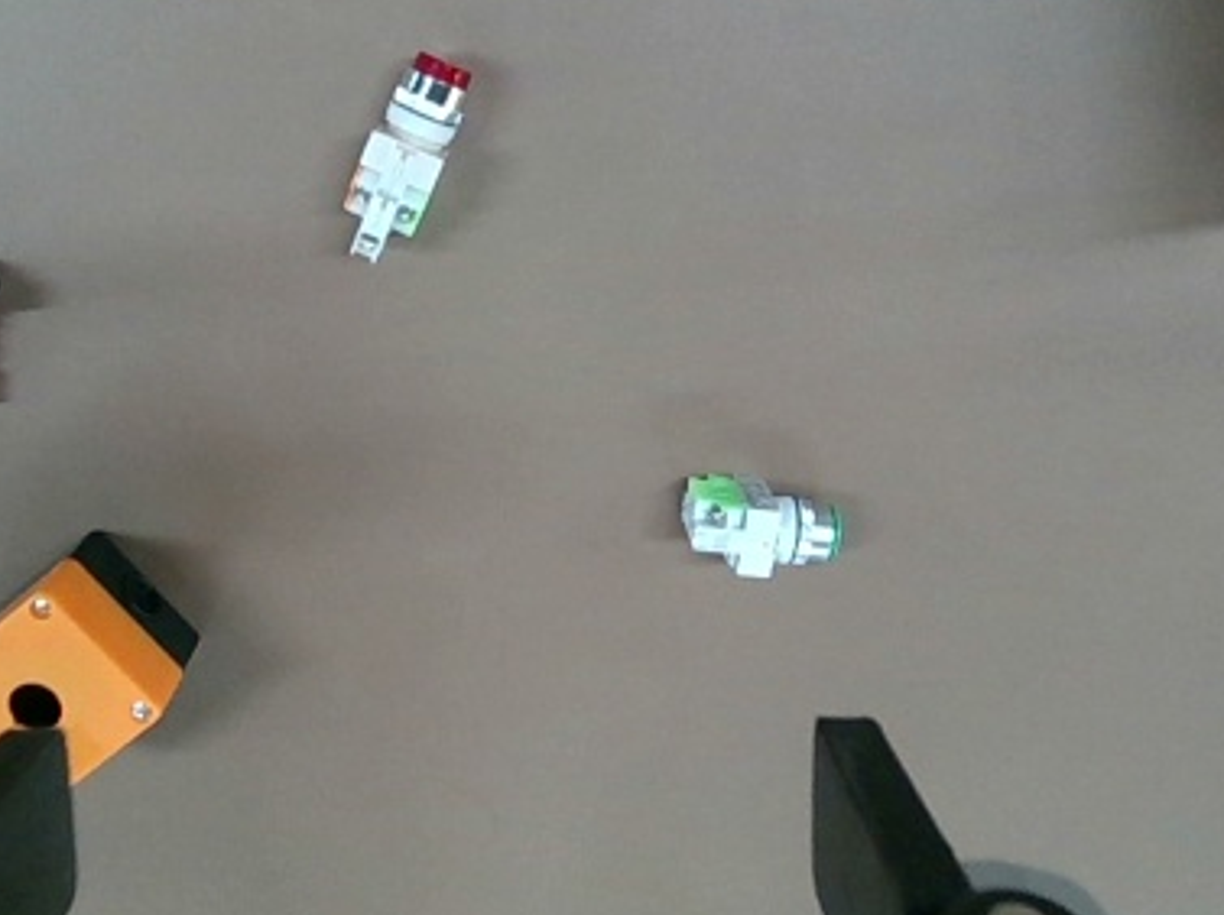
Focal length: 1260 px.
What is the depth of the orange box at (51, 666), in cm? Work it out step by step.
Real size ≈ 7.3 cm
Endpoints: (0, 610), (123, 744)
Size in the image = √((123 - 0)² + (744 - 610)²) = 182 px
Depth = focal length × real size / size in the image = 1260 × 7.3 / 182 = 50.5 cm
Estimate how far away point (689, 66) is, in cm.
50.9
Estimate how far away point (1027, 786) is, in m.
0.582
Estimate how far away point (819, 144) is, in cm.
51.5
